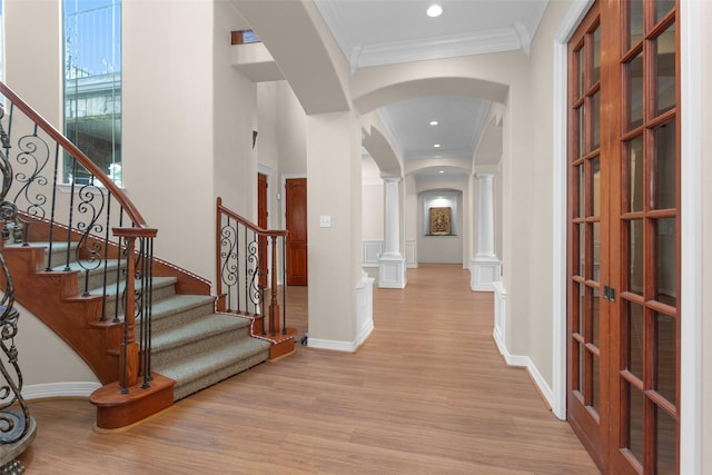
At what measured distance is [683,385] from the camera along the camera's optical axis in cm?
105

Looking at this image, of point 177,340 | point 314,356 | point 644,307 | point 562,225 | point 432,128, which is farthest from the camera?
point 432,128

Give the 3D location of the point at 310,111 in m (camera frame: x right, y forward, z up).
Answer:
(-0.47, 3.45, 1.31)

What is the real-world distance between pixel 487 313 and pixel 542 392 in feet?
8.37

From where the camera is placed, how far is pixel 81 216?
340 centimetres

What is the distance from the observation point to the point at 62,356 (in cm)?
241

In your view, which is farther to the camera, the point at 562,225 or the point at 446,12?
the point at 446,12

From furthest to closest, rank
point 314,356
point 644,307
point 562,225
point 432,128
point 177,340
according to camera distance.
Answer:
point 432,128
point 314,356
point 177,340
point 562,225
point 644,307

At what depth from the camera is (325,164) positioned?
3432 millimetres

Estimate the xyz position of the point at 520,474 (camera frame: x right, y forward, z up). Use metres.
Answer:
(0.80, 1.62, -1.15)

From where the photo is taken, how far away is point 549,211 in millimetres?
2285

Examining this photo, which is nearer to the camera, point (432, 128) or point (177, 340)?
point (177, 340)

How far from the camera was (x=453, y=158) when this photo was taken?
25.6ft

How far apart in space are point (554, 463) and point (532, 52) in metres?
2.97

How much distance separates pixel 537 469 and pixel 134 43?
17.0ft

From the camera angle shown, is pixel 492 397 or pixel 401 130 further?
pixel 401 130

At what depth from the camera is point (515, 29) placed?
2.82 m

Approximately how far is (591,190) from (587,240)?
280mm

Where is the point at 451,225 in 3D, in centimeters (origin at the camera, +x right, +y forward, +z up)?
(350, 1222, 45)

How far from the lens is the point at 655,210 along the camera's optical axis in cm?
123

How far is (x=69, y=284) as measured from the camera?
2365 millimetres

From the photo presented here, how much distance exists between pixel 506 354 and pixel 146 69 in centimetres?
479

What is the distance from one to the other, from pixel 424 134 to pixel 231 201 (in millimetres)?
3873
